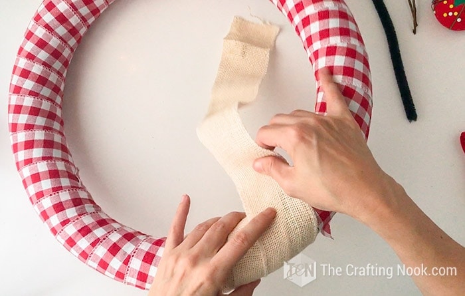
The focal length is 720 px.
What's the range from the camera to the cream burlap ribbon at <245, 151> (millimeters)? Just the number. 562
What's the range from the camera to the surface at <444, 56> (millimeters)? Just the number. 658
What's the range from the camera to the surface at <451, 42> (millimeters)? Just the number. 661
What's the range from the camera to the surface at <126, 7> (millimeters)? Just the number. 668
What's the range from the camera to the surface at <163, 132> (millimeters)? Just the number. 655
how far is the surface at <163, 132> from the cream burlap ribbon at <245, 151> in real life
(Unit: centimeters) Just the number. 12
